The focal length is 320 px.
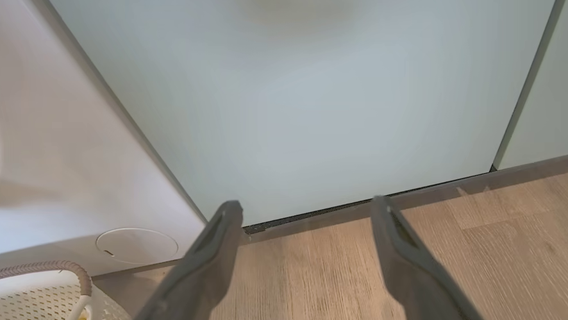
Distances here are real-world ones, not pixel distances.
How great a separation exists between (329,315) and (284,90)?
326 millimetres

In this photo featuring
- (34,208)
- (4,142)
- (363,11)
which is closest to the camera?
(363,11)

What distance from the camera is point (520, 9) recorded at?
0.27 meters

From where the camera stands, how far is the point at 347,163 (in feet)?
1.30

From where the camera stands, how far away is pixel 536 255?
429 mm

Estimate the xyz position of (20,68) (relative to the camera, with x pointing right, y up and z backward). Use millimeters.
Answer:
(-215, 75, -266)

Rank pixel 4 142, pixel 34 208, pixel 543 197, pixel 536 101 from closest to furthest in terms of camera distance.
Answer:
pixel 4 142, pixel 536 101, pixel 34 208, pixel 543 197

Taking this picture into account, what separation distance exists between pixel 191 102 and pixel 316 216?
1.076 ft

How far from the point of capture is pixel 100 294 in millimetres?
411

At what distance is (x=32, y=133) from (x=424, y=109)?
0.40 metres

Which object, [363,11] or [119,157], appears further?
[119,157]

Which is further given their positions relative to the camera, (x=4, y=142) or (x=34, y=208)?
(x=34, y=208)

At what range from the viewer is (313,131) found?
1.143 ft

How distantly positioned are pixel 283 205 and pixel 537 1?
0.36 meters

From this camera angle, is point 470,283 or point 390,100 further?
point 470,283

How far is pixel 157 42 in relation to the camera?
0.860ft

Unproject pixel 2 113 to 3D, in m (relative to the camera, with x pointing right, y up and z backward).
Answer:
(-0.254, 0.042, -0.294)

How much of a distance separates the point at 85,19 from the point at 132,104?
0.08m

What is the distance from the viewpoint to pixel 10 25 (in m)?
0.24

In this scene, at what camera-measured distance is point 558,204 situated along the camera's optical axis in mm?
473

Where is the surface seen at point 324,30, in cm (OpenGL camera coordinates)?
(3.5, 11.0, -26.8)

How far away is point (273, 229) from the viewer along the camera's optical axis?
55.4 centimetres

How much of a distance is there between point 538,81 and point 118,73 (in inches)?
17.00
